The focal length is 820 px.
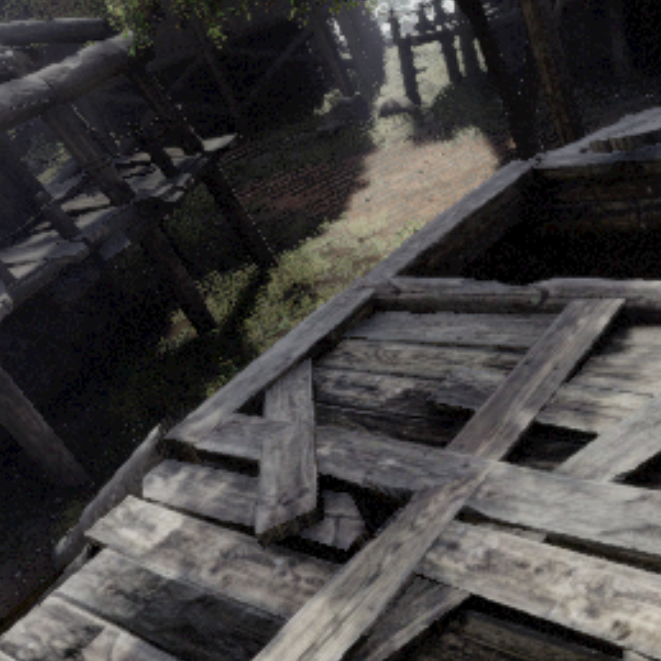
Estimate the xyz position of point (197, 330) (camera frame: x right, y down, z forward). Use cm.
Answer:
(-235, 4, 1626)

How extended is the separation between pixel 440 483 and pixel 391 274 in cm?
313

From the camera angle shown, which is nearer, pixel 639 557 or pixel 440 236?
pixel 639 557

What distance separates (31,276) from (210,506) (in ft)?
29.2

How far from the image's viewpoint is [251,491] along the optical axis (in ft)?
17.3

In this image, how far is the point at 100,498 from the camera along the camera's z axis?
8.21 metres

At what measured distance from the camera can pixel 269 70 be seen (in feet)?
97.0

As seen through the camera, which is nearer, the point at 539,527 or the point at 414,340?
the point at 539,527

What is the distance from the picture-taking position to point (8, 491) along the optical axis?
1344 cm

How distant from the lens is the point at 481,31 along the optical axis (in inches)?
665

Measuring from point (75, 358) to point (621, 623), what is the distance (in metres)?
14.5

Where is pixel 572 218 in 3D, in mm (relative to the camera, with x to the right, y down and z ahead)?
(2518, -1164, 8195)

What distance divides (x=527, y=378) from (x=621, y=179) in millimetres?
3608

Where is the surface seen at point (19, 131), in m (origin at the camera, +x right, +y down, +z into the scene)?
(-13.83, -9.08, 42.23)

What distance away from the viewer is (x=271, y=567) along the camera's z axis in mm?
4590

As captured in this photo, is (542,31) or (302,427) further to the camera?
(542,31)

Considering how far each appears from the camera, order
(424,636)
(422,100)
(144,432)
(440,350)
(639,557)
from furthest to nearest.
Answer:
(422,100) → (144,432) → (440,350) → (424,636) → (639,557)

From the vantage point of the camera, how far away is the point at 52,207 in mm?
14021

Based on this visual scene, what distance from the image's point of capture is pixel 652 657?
299 centimetres

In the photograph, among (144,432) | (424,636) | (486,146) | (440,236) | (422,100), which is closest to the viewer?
(424,636)

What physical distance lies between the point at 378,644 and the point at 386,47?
1437 inches

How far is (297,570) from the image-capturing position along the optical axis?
14.6 feet

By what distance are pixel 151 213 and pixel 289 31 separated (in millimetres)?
17812
